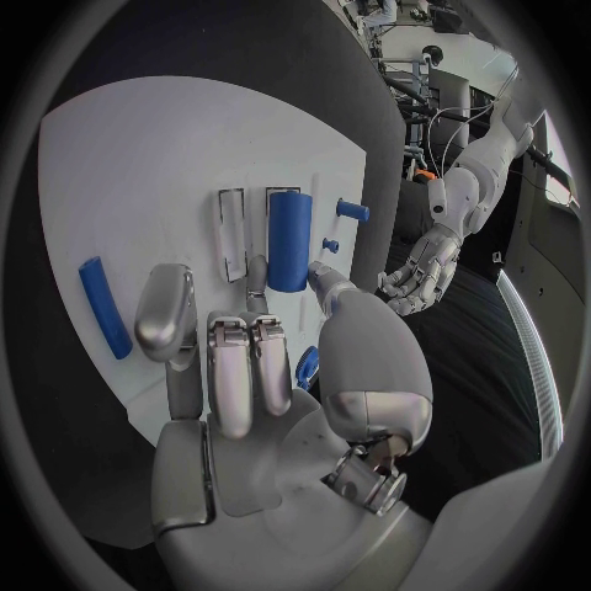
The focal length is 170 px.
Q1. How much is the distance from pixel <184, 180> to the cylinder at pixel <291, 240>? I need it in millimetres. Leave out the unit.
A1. 82

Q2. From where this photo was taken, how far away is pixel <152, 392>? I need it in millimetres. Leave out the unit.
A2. 98

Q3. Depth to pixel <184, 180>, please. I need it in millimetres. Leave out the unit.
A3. 84

